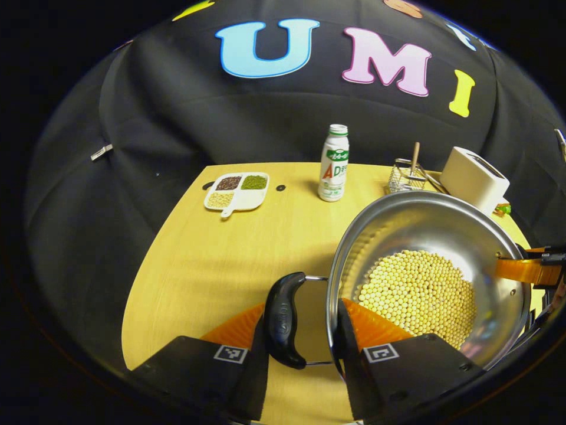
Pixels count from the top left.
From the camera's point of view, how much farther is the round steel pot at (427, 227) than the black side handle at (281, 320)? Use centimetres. 9.9 cm
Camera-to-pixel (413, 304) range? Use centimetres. 15.1 cm
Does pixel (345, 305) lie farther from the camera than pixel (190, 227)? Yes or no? no
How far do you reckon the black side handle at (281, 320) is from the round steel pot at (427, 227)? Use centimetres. 22.5 cm
